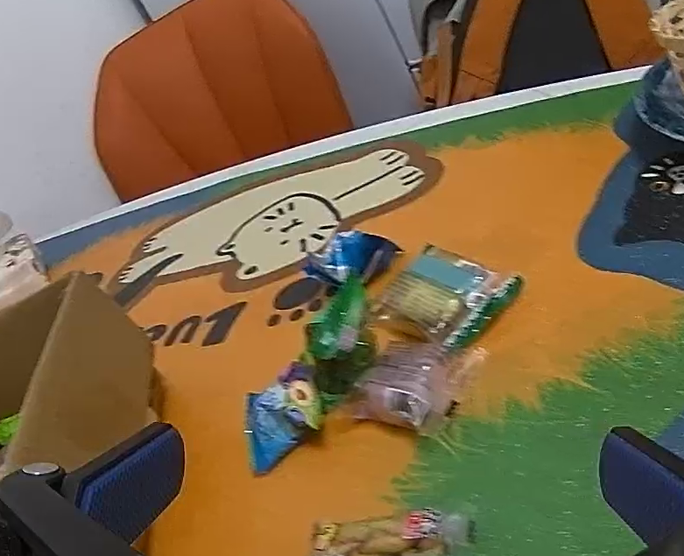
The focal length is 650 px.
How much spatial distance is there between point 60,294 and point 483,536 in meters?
0.287

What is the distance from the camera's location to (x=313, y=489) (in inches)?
11.57

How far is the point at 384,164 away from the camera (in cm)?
53.2

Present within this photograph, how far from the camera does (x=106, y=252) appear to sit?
27.16 inches

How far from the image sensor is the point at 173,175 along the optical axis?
1206 millimetres

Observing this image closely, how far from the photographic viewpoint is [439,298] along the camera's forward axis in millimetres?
327

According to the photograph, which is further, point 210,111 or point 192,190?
point 210,111

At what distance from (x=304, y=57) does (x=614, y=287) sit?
89.7 centimetres

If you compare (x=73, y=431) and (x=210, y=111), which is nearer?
(x=73, y=431)

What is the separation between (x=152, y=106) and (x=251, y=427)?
99.6 centimetres

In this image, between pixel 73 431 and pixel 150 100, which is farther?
pixel 150 100

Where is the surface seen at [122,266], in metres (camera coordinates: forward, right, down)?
(0.634, -0.221, -0.011)

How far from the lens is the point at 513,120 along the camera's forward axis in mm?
489

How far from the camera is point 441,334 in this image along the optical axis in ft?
1.032

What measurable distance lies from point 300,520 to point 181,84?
1.056m

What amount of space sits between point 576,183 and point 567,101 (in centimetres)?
12.0

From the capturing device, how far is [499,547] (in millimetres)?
226

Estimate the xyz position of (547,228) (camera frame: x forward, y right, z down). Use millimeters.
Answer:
(365, 119, -28)

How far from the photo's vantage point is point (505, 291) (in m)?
0.324

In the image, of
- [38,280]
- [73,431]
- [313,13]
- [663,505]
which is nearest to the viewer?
[663,505]

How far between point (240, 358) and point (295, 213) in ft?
0.549

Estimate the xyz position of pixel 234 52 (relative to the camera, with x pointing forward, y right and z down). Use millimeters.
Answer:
(1140, -201, -412)

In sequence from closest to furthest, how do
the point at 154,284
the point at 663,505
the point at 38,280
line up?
the point at 663,505 → the point at 154,284 → the point at 38,280
